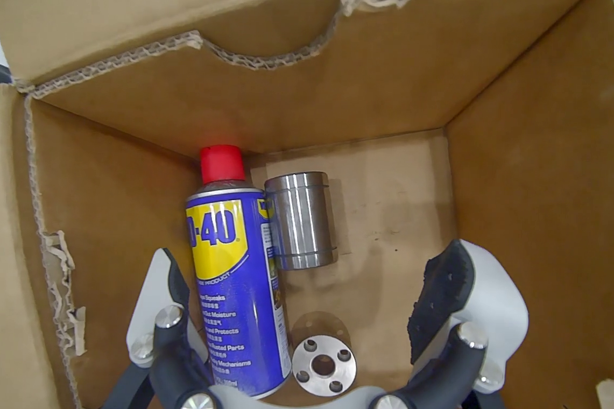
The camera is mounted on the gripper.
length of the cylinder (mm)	69
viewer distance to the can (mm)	182
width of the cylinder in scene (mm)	45
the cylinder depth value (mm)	183
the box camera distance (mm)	141
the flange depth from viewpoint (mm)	230
